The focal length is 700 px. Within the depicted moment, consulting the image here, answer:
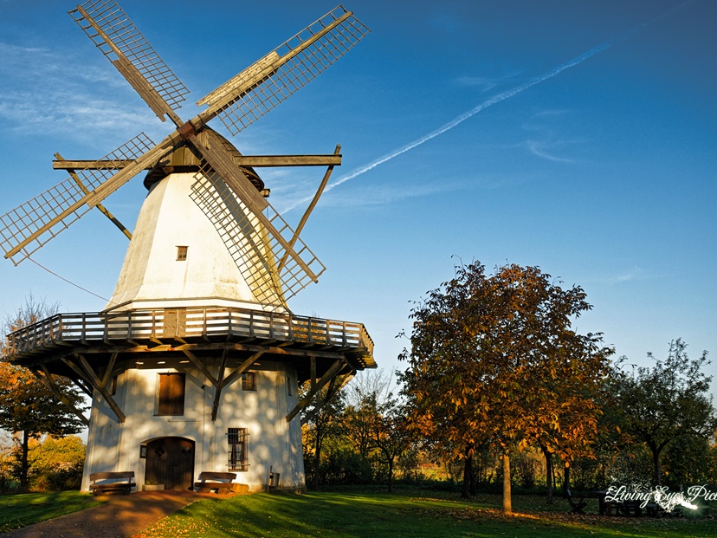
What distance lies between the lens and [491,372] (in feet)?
63.7

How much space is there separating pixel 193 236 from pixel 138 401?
6139 mm

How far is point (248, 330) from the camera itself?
22.8m

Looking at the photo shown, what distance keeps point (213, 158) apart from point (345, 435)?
21.2 metres

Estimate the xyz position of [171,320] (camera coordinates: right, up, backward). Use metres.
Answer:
(-6.04, -1.68, -22.32)

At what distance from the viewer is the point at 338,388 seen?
94.5 ft

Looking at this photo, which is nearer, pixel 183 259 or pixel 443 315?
pixel 443 315

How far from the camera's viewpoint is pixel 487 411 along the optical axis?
19225 mm

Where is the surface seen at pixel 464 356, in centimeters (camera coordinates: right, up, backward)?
(299, -247, -1995)

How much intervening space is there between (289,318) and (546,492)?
67.6 feet

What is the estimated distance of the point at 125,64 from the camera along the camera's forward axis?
89.3 feet

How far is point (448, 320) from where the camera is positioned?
20607 mm

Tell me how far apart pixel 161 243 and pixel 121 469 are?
7898mm

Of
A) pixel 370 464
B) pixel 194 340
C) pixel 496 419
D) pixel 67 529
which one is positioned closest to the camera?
pixel 67 529

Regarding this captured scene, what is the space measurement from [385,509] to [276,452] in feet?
17.3

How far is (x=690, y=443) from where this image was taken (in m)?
30.5

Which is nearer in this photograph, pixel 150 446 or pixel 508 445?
pixel 508 445

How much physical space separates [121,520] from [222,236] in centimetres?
1124

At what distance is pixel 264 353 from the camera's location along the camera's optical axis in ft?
80.1

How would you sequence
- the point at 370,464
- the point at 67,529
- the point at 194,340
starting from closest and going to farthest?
the point at 67,529
the point at 194,340
the point at 370,464

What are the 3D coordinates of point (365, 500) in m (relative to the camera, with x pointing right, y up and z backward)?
(0.25, -8.27, -25.16)

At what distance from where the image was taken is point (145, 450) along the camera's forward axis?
23575 mm

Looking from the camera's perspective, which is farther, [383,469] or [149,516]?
[383,469]
